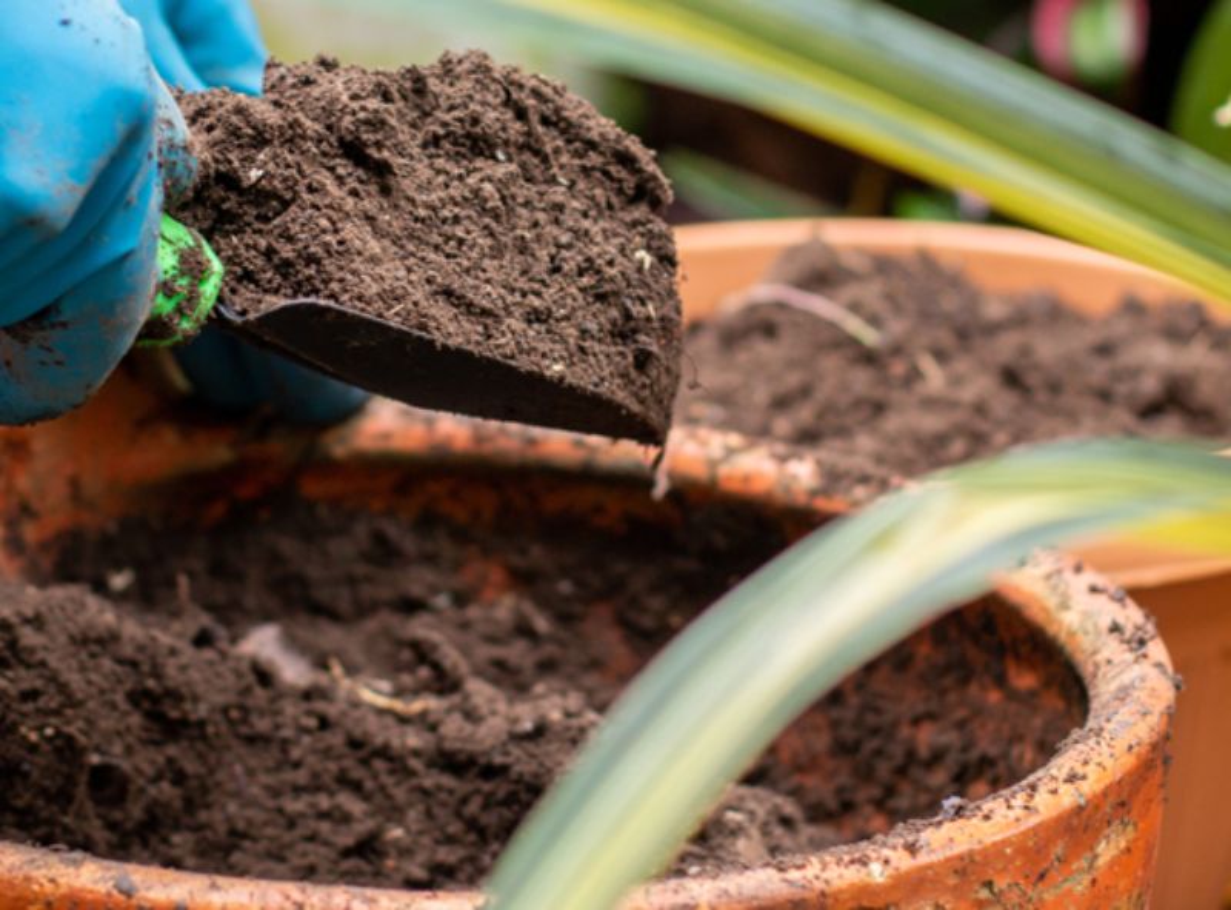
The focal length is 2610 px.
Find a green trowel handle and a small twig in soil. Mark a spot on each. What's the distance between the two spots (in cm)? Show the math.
Green trowel handle: pixel (182, 285), depth ≈ 72.0 cm
Small twig in soil: pixel (810, 307), depth ≈ 118.6 cm
Difference across the image ≈ 20.9 cm
Depth difference = 118.6 - 72.0 = 46.6 cm
Straight-line distance = sqrt(difference across the image^2 + depth difference^2) = sqrt(20.9^2 + 46.6^2) = 51.1 cm
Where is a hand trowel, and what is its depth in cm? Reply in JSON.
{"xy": [374, 350], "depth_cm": 74.8}
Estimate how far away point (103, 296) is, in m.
0.690
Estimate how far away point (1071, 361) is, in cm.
114.2
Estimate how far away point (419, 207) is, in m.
0.770
